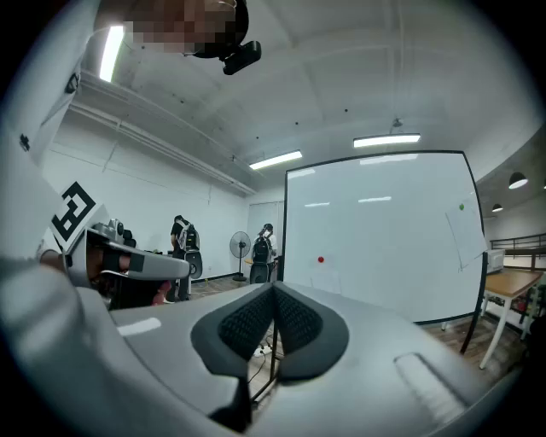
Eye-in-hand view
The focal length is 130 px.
Question: When you look at this picture and think about how far things are from the camera, which would you say is nearer, the point at (x=212, y=142) or the point at (x=333, y=204)? Use a full sentence.
Answer: Of the point at (x=212, y=142) and the point at (x=333, y=204), the lower depth value goes to the point at (x=333, y=204).

Question: Let me know the depth of the point at (x=374, y=125). Tell me briefly.
Answer: The depth of the point at (x=374, y=125) is 2.03 meters.

Question: How far does the point at (x=232, y=209) lie from the point of view of this shot? Tell me briefly.
Answer: The depth of the point at (x=232, y=209) is 4.01 meters.

Question: Pick the farther one: the point at (x=229, y=142) or the point at (x=162, y=234). Use a full sentence.
Answer: Between the point at (x=162, y=234) and the point at (x=229, y=142), the one that lies farther from the camera is the point at (x=229, y=142).

Question: Looking at this photo, what's the depth of the point at (x=187, y=156)? Use a full sentence.
Answer: The range from the camera to the point at (x=187, y=156) is 2.37 meters.

Question: I want to know how far the point at (x=333, y=204) is from the point at (x=162, y=234). Use a full sentence.
Answer: Measured in 3D, the distance from the point at (x=333, y=204) to the point at (x=162, y=234) is 3.29 meters.

